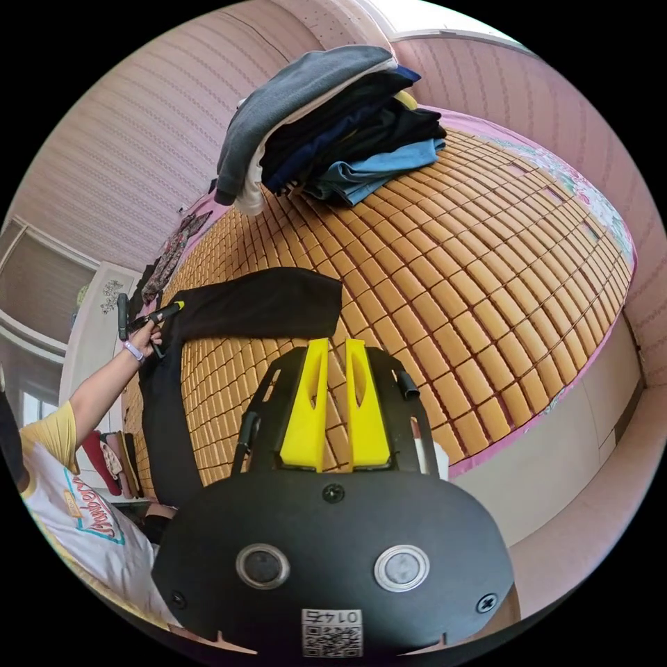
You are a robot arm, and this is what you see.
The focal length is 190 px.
Prompt: As seen in the photo, which lies farther from the camera: the spot at pixel (429, 399) or the spot at pixel (190, 322)?
[A] the spot at pixel (429, 399)
[B] the spot at pixel (190, 322)
Response: [B] the spot at pixel (190, 322)

Prompt: Estimate how far the spot at pixel (267, 307) lies from the spot at pixel (353, 183) in the physical scene.
[A] 32.8 cm
[B] 14.1 cm
[C] 21.5 cm
[D] 50.0 cm
Response: [C] 21.5 cm

Prompt: i need the depth for the spot at pixel (333, 304)
[A] 33.3 cm
[B] 21.4 cm
Response: [B] 21.4 cm

Prompt: which is nearer, the spot at pixel (267, 307) or the spot at pixel (299, 449)
[A] the spot at pixel (299, 449)
[B] the spot at pixel (267, 307)
Response: [A] the spot at pixel (299, 449)

Prompt: depth from camera for the spot at pixel (353, 183)
[A] 11.3 cm
[B] 42.6 cm
[C] 21.9 cm
[D] 5.8 cm
Response: [C] 21.9 cm

